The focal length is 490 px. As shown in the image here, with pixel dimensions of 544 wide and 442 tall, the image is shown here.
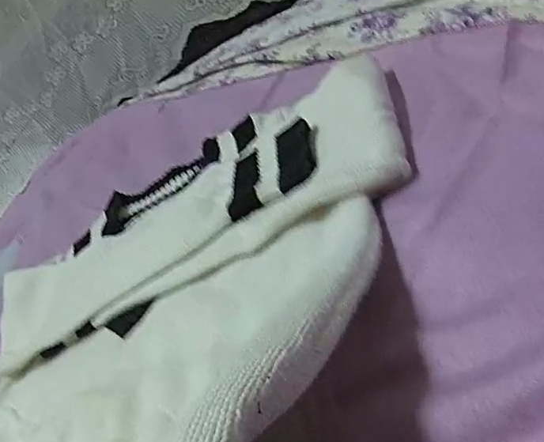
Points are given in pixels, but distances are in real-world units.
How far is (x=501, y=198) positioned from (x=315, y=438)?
0.132 metres

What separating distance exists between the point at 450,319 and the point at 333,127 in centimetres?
17.1

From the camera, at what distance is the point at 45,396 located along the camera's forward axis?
11.78 inches

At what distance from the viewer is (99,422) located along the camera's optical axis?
0.231 metres

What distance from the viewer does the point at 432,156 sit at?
256 mm

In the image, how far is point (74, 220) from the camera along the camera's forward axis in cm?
56.8

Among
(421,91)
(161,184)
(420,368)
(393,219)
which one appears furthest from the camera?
(161,184)

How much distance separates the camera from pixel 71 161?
0.782 m

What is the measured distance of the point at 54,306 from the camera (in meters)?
0.379

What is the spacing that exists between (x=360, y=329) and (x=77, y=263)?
31.3cm

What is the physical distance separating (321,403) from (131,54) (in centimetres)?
81.1

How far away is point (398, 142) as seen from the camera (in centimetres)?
27.0

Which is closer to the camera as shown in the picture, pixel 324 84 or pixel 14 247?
pixel 324 84

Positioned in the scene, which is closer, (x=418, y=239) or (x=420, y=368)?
(x=420, y=368)

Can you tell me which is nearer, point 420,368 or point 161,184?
point 420,368

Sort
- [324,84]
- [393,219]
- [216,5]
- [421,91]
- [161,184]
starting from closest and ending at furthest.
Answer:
[393,219]
[421,91]
[324,84]
[161,184]
[216,5]

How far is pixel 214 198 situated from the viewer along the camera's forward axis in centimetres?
33.7

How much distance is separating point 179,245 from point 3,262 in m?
0.503

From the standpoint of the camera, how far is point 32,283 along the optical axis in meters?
0.446

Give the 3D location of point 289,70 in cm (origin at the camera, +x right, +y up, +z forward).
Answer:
(2.2, 15.4, 48.2)

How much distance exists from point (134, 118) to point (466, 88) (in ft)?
1.711

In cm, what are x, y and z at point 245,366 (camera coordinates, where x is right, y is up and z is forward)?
(-0.6, -3.7, 12.0)

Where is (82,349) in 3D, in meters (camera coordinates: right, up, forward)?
(-0.133, -0.088, 0.316)
